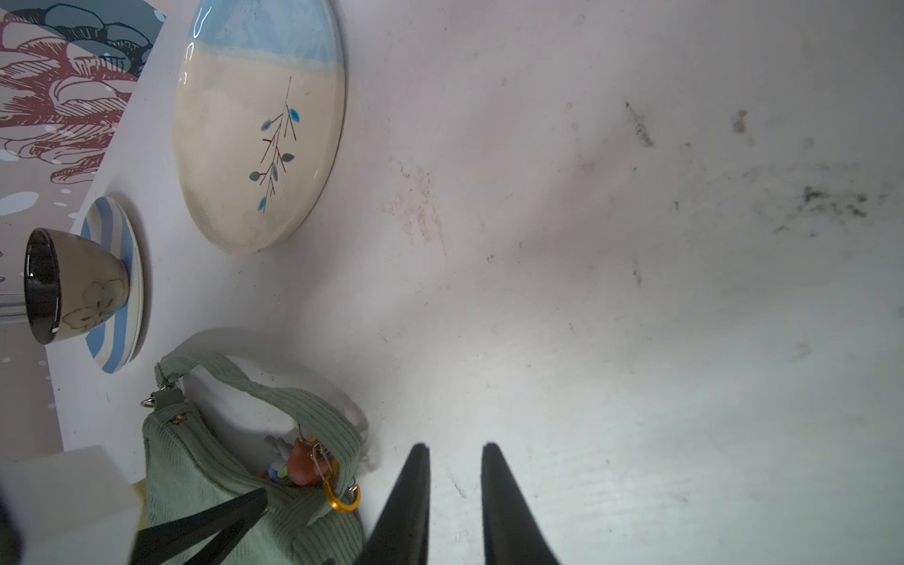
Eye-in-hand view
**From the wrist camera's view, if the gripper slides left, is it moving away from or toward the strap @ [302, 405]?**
toward

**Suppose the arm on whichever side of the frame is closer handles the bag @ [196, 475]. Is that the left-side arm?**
yes

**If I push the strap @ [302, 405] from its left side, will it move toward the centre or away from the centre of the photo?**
toward the centre

